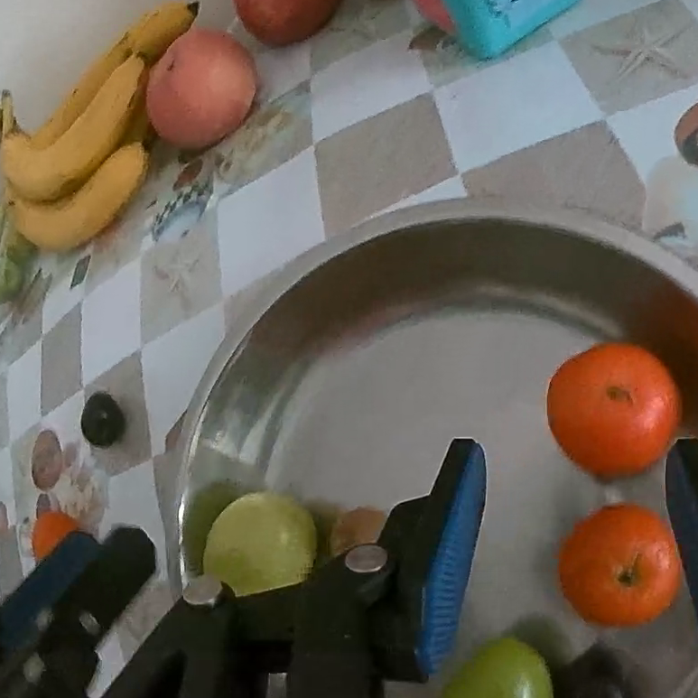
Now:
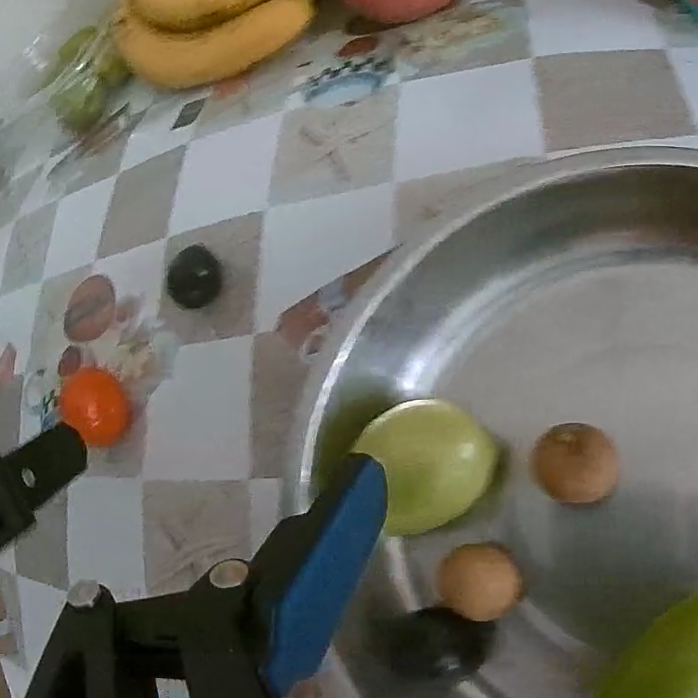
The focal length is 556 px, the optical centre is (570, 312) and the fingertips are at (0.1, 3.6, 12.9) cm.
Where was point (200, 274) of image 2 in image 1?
[103, 417]
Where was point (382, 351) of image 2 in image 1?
[220, 459]
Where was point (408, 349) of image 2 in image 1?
[240, 451]
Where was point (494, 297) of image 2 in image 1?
[299, 388]
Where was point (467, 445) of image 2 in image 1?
[283, 533]
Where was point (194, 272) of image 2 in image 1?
[98, 416]
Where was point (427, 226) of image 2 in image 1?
[228, 343]
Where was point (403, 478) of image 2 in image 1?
[236, 568]
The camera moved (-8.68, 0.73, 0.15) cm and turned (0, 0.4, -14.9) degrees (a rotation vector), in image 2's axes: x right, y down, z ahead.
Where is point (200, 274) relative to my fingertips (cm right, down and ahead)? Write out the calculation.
Match in image 1: (103, 417)
Lens distortion: too large to triangulate
Depth ≈ 20.1 cm
Right of the camera ≈ -16.0 cm
Down from the camera ≈ -1.6 cm
Offset = (right, down, depth) - fingertips = (-16.0, -1.6, 20.1) - (0.1, 3.6, 12.9) = (-16.1, -5.2, 7.2) cm
Between the fingers? no
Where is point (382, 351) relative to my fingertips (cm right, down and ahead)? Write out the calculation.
Match in image 1: (220, 459)
Lens distortion: too large to triangulate
Depth ≈ 17.9 cm
Right of the camera ≈ -6.3 cm
Down from the camera ≈ 1.3 cm
Offset = (right, down, depth) - fingertips = (-6.3, 1.3, 17.9) - (0.1, 3.6, 12.9) = (-6.4, -2.3, 5.0) cm
Between the fingers? no
